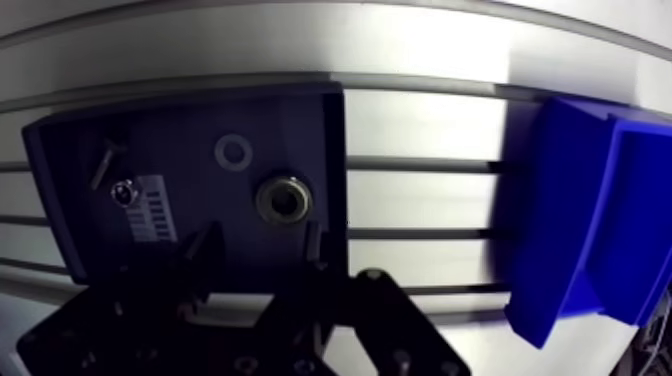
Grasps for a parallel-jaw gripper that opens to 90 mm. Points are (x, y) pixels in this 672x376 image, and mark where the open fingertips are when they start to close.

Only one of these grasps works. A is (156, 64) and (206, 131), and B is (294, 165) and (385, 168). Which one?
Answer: B

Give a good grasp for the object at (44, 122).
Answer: [[161, 78], [167, 121]]

